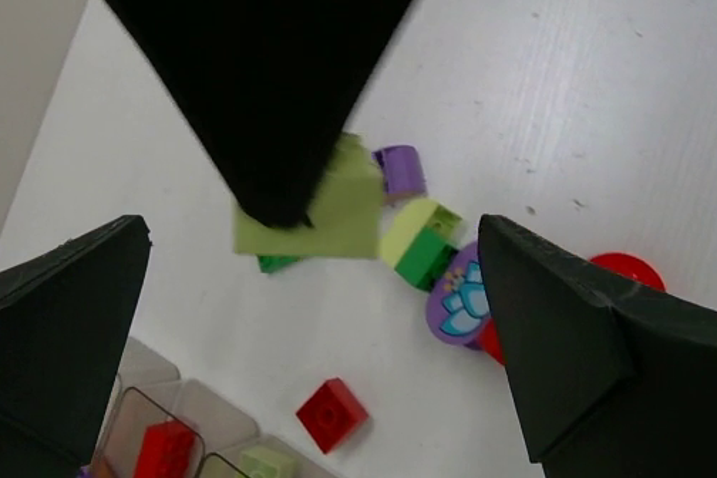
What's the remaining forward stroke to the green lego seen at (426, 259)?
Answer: 0.077 metres.
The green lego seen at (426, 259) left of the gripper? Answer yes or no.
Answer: No.
